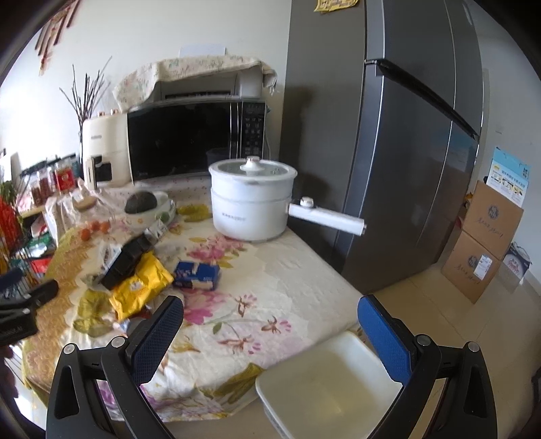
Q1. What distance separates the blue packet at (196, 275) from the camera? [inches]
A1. Approximately 15.4 inches.

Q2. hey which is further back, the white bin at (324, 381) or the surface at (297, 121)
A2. The surface at (297, 121).

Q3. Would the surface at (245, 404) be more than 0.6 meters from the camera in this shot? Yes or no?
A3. No.

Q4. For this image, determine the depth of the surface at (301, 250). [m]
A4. Approximately 0.532 meters.

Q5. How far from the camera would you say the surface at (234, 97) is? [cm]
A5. Approximately 53.3 centimeters.

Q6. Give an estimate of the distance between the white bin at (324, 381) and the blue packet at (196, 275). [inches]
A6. Approximately 17.6 inches.

